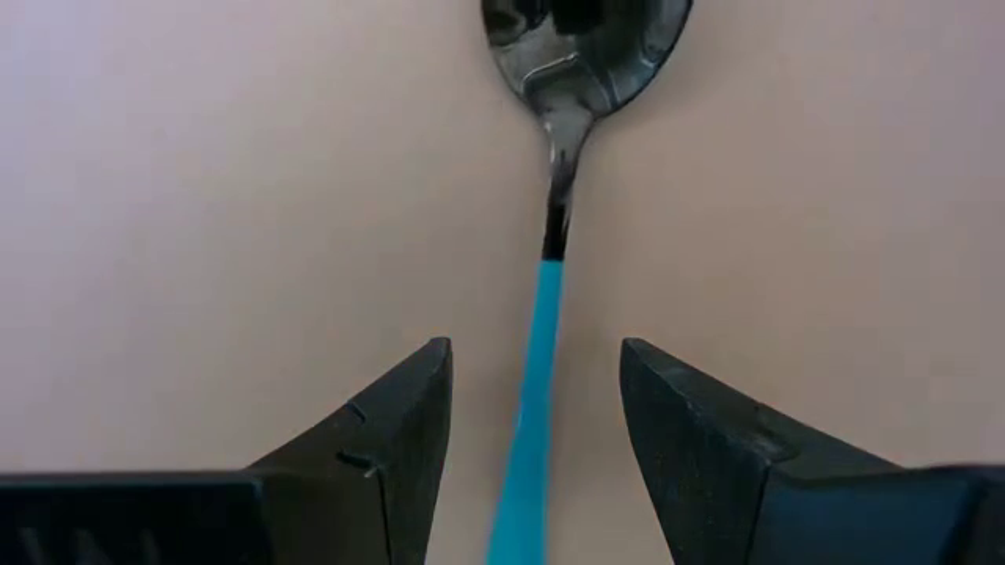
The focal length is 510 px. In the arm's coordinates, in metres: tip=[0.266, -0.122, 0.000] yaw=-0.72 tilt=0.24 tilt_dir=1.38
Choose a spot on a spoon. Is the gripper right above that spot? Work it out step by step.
Spoon: pixel (548, 236)
Where the gripper would land: (550, 349)
Gap right in the image ≈ -0.002 m
Gap up in the image ≈ 0.028 m
Image right, in the arm's axes = (cos(yaw), sin(yaw)) = (cos(-0.72), sin(-0.72)) = (0.752, -0.659)
Image up, in the arm's axes = (-sin(yaw), cos(yaw)) = (0.659, 0.752)
Move = gap right × image right + gap up × image up = -0.002 × (0.752, -0.659) + 0.028 × (0.659, 0.752) = (0.017, 0.022) m
Goal = tip + move = (0.266, -0.122) + (0.017, 0.022) = (0.283, -0.100) m
Length of the move = √(0.017² + 0.022²) = 0.028 m
Lined up (within 0.02 m)? 0.028 ≥ 0.02, so no
